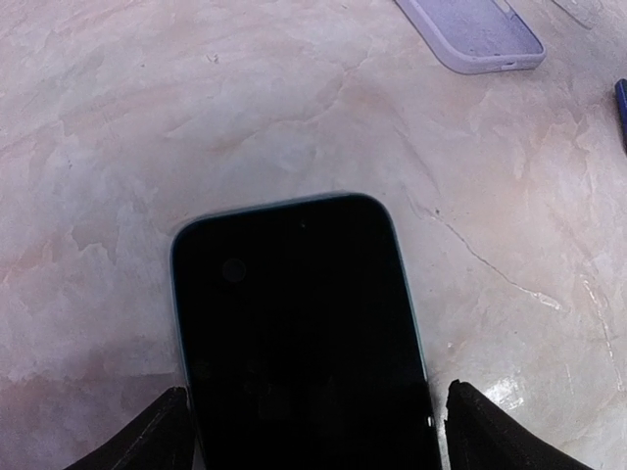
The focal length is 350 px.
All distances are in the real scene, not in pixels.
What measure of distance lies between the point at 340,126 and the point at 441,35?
75mm

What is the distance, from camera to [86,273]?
0.107 meters

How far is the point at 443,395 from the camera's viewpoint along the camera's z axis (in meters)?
0.102

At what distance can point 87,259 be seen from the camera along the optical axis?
108 millimetres

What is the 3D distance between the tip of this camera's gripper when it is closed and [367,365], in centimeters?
1.9

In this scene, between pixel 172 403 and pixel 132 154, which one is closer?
pixel 172 403

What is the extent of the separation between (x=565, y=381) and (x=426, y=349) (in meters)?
0.066

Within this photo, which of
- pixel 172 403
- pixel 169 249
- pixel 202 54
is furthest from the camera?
pixel 202 54

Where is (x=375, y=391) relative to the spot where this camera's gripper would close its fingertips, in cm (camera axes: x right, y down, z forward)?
(1.7, -0.3, 0.4)

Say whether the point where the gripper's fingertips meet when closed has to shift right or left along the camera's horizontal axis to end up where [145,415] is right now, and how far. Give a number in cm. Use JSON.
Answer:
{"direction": "left", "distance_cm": 4.5}

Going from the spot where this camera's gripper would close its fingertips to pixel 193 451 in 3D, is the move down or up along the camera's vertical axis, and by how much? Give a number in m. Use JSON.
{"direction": "down", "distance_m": 0.020}

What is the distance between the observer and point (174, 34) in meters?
0.142

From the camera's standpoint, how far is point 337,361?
0.327ft

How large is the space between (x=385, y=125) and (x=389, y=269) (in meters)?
0.059

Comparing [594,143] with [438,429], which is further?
[594,143]

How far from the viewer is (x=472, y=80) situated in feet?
0.472

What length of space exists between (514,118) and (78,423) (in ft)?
0.727

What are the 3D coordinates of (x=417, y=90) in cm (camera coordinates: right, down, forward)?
(4.5, -6.3, 13.8)

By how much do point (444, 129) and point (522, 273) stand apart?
0.218ft

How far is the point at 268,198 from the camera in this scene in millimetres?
119

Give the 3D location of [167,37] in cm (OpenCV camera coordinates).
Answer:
(-7.3, -9.8, 14.2)

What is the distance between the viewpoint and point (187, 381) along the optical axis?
0.099 m

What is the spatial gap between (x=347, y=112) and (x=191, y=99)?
2.54 inches

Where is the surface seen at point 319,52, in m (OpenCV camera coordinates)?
(0.002, -0.083, 0.141)

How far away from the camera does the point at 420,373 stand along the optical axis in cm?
10.2

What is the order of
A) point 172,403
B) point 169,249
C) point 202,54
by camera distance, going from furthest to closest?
point 202,54 → point 169,249 → point 172,403

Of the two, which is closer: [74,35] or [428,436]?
[428,436]
